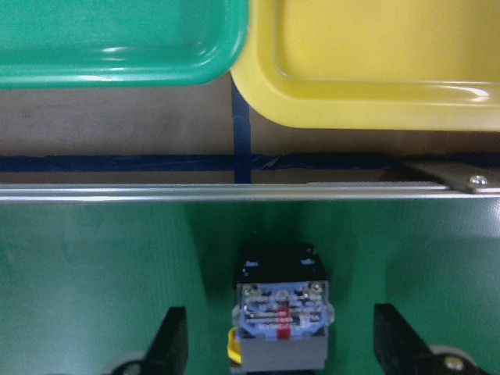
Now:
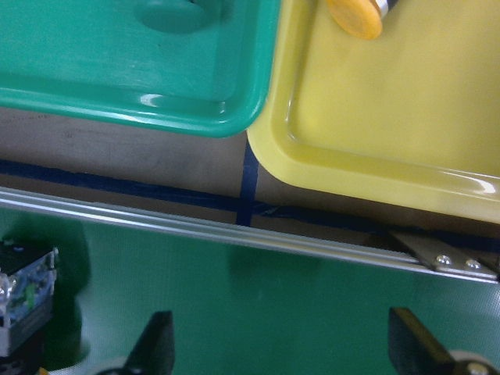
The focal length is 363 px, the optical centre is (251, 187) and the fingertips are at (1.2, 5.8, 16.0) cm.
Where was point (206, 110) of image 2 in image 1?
[180, 55]
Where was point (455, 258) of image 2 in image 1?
[489, 177]
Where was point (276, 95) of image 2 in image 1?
[259, 23]
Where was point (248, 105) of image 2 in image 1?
[228, 38]
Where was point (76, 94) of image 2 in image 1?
[22, 62]
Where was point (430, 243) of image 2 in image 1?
[454, 166]
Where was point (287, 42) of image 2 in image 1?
out of view
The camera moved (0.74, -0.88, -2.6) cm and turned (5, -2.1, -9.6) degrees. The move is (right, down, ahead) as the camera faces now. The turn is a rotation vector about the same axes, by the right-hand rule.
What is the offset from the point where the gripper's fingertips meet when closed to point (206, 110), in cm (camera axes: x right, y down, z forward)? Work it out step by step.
Match in image 1: (180, 55)
Lens distortion: small
Corrected for the turn = (180, 55) rotated by (-5, 2.1, 9.6) degrees = (215, 82)
Parallax in y = 82 - 110 = -28 px
Pixels from centre = 82 - 187 = -105 px
Depth = (focal length × move down - pixels from centre × move ahead) / parallax = (363 × (-0.88) - (-105) × (-2.6)) / (-28) = (-319.44 - 273) / (-28) = -592.44 / (-28) = 21.2 cm
Right of the camera = (x - centre x) × depth / focal length = (206 - 251) × 21.2 / 363 = -2.6 cm
Down from the camera = (y - centre y) × depth / focal length = (110 - 187) × 21.2 / 363 = -4.5 cm
Offset = (right, down, depth) - fingertips = (-2.6, -4.5, 21.2) - (1.2, 5.8, 16.0) = (-3.8, -10.3, 5.2) cm
Between the fingers? no
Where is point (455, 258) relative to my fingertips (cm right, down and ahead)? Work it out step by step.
Match in image 1: (489, 177)
Lens distortion: small
Corrected for the turn = (489, 177) rotated by (-5, 2.1, 9.6) degrees = (506, 251)
Parallax in x = 506 - 455 = 51 px
Pixels from centre = 506 - 251 = 255 px
Depth = (focal length × move right - pixels from centre × move ahead) / parallax = (363 × 0.74 - 255 × (-2.6)) / 51 = (268.62 - (-663)) / 51 = 931.62 / 51 = 18.3 cm
Right of the camera = (x - centre x) × depth / focal length = (455 - 251) × 18.3 / 363 = 10.3 cm
Down from the camera = (y - centre y) × depth / focal length = (258 - 187) × 18.3 / 363 = 3.6 cm
Offset = (right, down, depth) - fingertips = (10.3, 3.6, 18.3) - (1.2, 5.8, 16.0) = (9.1, -2.2, 2.3) cm
Between the fingers? no
